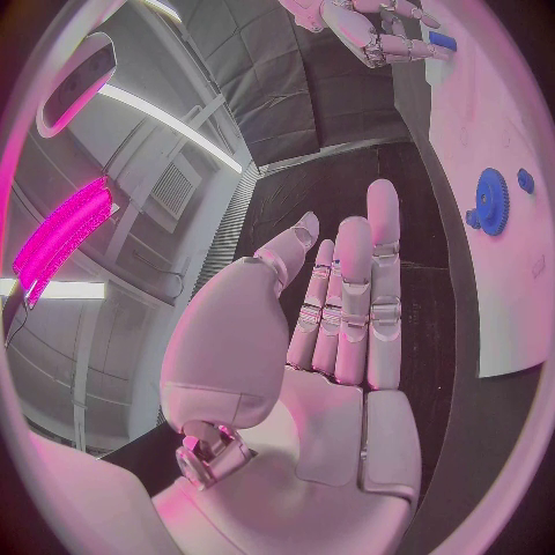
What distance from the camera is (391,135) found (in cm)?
81.1

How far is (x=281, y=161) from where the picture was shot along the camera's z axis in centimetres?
135.9

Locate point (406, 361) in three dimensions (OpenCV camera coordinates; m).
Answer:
(0.521, 0.274, 0.489)

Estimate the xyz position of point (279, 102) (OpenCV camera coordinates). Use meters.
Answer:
(-0.009, -1.038, 0.873)

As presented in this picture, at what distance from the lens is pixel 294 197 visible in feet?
3.493

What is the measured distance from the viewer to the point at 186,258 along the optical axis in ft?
4.977

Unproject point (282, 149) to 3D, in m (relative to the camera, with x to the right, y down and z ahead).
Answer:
(0.020, -0.902, 1.193)

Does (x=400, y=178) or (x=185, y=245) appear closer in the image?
(x=400, y=178)

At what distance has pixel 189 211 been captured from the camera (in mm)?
1720

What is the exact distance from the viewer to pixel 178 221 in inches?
64.71

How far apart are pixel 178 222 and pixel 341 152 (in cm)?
185.7

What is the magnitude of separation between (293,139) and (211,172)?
143.6cm

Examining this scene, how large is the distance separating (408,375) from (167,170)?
2.448 metres

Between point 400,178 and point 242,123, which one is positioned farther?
point 242,123

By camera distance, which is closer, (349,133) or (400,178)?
(400,178)

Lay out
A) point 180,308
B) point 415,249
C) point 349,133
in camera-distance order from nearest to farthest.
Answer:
point 415,249
point 349,133
point 180,308

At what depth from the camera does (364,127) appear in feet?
2.825

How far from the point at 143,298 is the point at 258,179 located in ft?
5.064

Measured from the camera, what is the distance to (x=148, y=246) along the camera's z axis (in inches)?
54.52

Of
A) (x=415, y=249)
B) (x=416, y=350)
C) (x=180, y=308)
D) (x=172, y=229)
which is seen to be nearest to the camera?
(x=416, y=350)

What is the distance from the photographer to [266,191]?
1265mm

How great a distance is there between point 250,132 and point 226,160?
0.547m

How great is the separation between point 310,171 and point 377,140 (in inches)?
22.93
